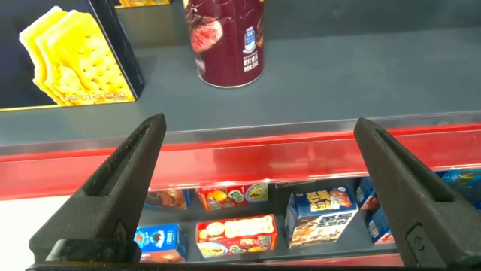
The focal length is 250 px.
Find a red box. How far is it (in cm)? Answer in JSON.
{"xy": [233, 236], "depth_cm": 45.3}
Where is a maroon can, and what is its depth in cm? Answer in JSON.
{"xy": [224, 21], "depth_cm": 18.7}
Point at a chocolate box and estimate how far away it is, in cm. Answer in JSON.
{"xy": [69, 64], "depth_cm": 19.7}
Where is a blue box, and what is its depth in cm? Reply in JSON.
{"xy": [323, 208], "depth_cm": 41.8}
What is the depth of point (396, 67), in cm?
23.9
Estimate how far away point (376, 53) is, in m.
0.254
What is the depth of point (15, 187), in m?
0.211
